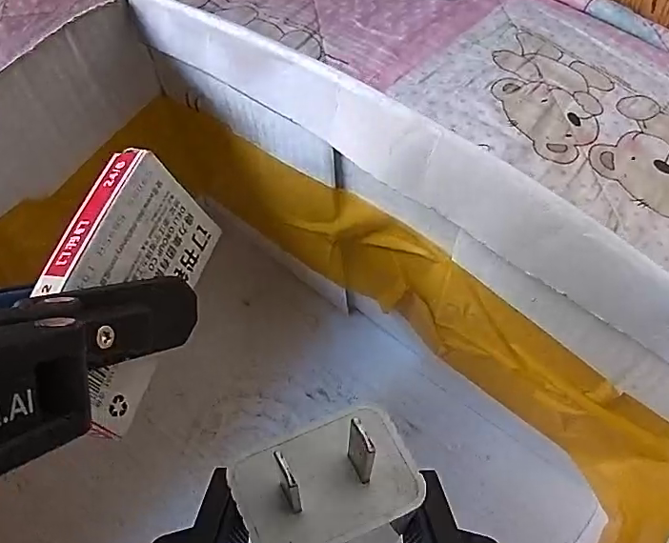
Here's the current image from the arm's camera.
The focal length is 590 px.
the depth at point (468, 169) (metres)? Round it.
0.12
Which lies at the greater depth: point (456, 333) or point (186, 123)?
point (186, 123)
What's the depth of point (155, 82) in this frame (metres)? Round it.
0.20
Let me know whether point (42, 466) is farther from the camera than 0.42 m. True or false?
False
